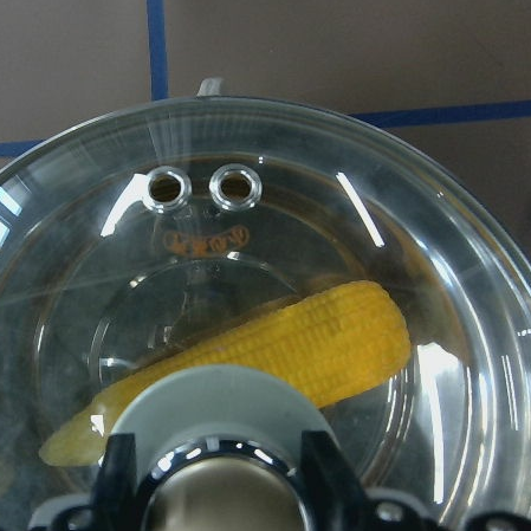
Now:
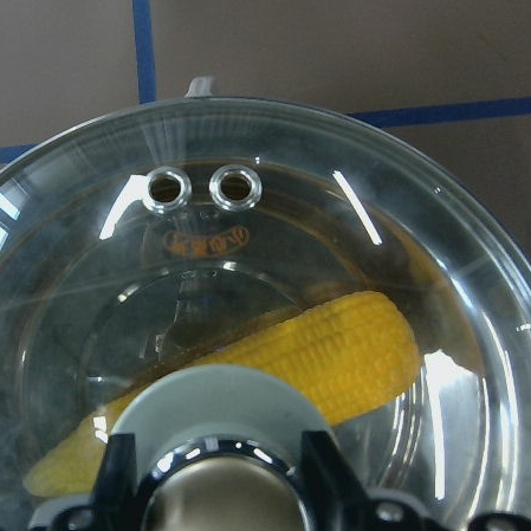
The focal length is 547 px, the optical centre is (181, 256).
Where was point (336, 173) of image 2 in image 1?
[337, 172]
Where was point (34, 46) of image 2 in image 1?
[53, 45]
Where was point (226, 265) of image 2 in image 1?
[231, 255]
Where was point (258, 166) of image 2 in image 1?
[260, 165]
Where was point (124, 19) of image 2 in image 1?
[139, 20]
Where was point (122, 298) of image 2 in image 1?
[132, 284]
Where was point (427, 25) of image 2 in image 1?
[428, 29]
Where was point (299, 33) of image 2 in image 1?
[306, 36]
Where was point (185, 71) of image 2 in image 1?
[197, 71]
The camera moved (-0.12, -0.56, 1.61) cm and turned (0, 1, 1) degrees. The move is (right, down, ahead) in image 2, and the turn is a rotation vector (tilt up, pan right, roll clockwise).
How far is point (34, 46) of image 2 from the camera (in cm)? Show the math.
In image 1: (53, 45)
Lens distortion: small
Corrected for the turn = (53, 45) rotated by (0, -1, -1) degrees = (39, 46)
Parallax in x = 39 - 34 = 5 px, too small to triangulate
Depth ~ 32.0 cm
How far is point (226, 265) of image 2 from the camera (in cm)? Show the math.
In image 1: (231, 255)
Lens distortion: small
Corrected for the turn = (231, 255) rotated by (0, -1, -1) degrees = (221, 254)
Parallax in y = 254 - 265 = -11 px
Pixels from centre = 254 - 256 = -2 px
Depth = (focal length * move down - pixels from centre * move ahead) / parallax = (547 * (-0.56) - (-2) * 1.61) / (-11) = (-306.32 - (-3.22)) / (-11) = -303.1 / (-11) = 27.6 cm
